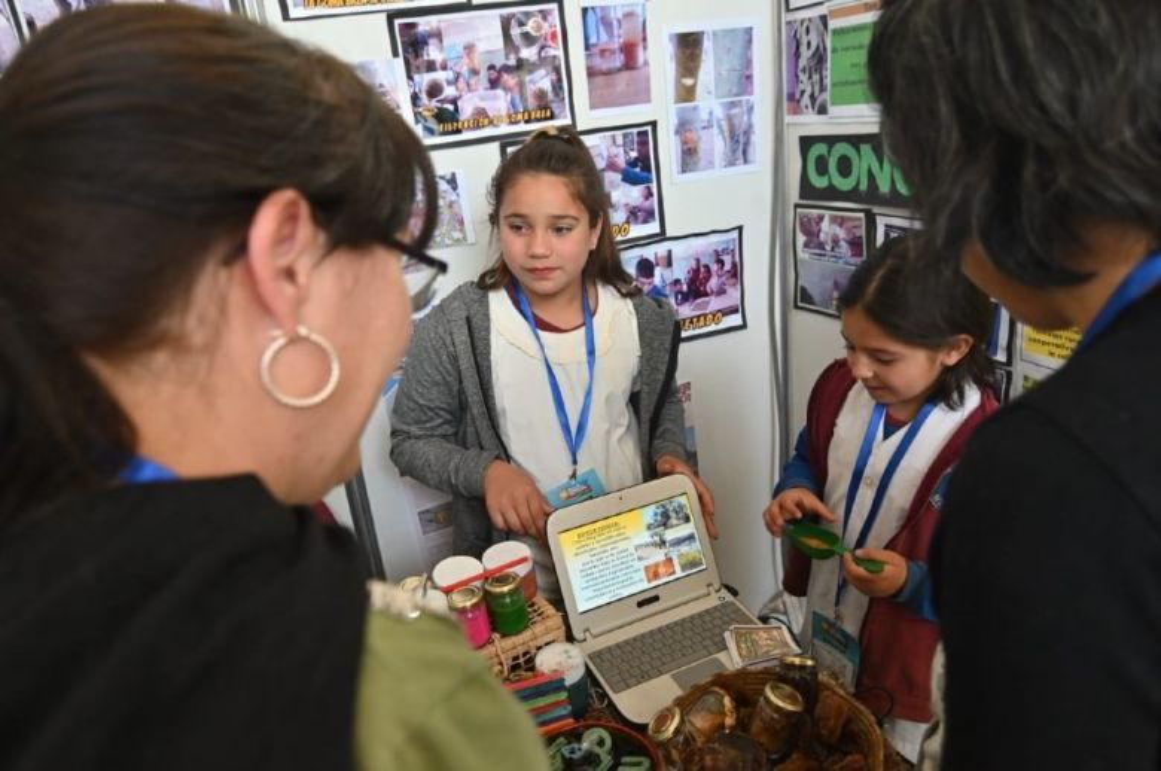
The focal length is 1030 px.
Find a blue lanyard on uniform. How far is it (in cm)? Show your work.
Pixel: (881, 481)
Edge pixels: (835, 608), (925, 402)
Apparent size = sqrt((925 - 835)^2 + (608 - 402)^2) = 225 px
Actual size ≈ 33.1 cm
Depth = focal length * actual size / apparent size = 1030 * 33.1 / 225 = 151.5 cm
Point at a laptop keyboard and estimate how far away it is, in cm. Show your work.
Pixel: (667, 646)
Edge pixels: (602, 674), (747, 615)
Apparent size = sqrt((747 - 602)^2 + (674 - 615)^2) = 157 px
Actual size ≈ 21.9 cm
Depth = focal length * actual size / apparent size = 1030 * 21.9 / 157 = 143.7 cm
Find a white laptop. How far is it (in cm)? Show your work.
Pixel: (643, 593)
Edge pixels: (619, 491), (670, 700)
Apparent size = sqrt((670 - 619)^2 + (700 - 491)^2) = 215 px
Actual size ≈ 31.1 cm
Depth = focal length * actual size / apparent size = 1030 * 31.1 / 215 = 149.0 cm
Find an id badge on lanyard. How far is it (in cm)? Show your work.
Pixel: (832, 628)
Edge pixels: (826, 667), (886, 405)
Apparent size = sqrt((886 - 826)^2 + (667 - 405)^2) = 269 px
Actual size ≈ 40.5 cm
Depth = focal length * actual size / apparent size = 1030 * 40.5 / 269 = 155.1 cm
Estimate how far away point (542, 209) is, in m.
1.61
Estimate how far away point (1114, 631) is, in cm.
79.2
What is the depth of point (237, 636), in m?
0.66
